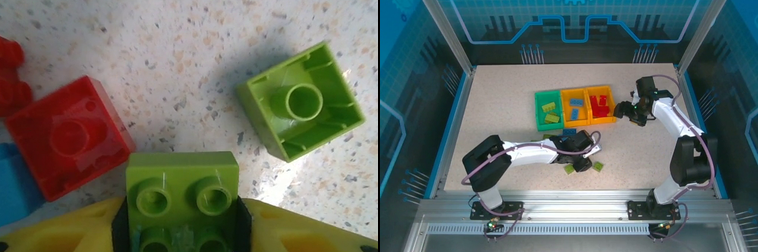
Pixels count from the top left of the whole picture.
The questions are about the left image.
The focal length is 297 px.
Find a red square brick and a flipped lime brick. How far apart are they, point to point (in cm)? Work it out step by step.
Red square brick: at (68, 136), depth ≈ 10.0 cm
Flipped lime brick: at (302, 102), depth ≈ 11.0 cm
Difference across the image ≈ 8.4 cm
Depth difference = 11.0 − 10.0 = 1.0 cm
Distance = √(difference across the image² + depth difference²) = √(8.4² + 1.0²) = 8.5 cm
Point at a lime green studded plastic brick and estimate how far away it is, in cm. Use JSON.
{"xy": [180, 185], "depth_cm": 8.3}
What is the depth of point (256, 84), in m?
0.11
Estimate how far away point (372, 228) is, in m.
0.12
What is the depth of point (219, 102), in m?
0.12
